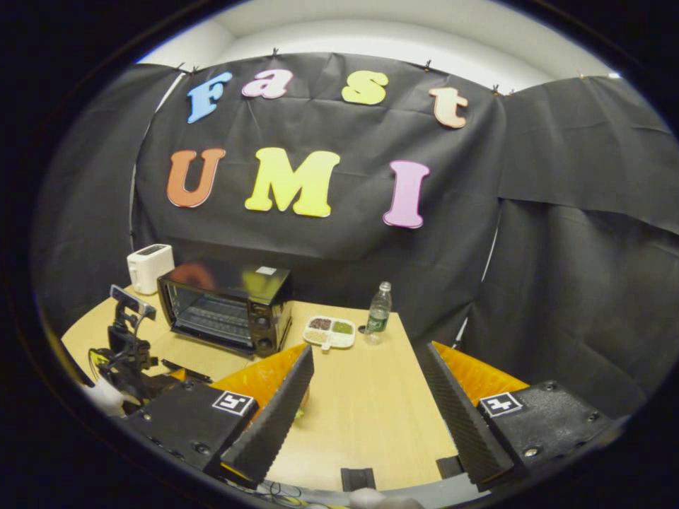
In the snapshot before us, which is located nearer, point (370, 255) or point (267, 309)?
point (267, 309)

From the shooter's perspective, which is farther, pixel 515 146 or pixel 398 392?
pixel 515 146

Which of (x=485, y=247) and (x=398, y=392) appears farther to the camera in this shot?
(x=485, y=247)

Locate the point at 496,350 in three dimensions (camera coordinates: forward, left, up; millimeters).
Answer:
(631, -572, -411)

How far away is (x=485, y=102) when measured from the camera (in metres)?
0.636

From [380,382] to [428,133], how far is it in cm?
94.2

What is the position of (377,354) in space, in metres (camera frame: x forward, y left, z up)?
(0.579, -0.099, -0.319)

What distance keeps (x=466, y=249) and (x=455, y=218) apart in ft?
0.474

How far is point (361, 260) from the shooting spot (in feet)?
2.682

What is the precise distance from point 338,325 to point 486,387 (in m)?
0.651

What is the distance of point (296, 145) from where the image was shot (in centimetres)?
74.6

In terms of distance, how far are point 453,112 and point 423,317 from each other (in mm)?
989

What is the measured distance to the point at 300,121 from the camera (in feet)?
2.372

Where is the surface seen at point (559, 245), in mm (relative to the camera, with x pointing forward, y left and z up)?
(429, -634, 35)

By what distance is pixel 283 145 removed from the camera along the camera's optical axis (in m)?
0.746

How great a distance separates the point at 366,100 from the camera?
0.696 m

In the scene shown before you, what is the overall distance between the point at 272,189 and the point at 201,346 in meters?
0.630

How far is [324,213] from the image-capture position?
0.791 m

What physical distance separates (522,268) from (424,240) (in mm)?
387

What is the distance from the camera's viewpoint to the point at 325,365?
20.51 inches

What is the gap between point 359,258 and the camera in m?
0.815
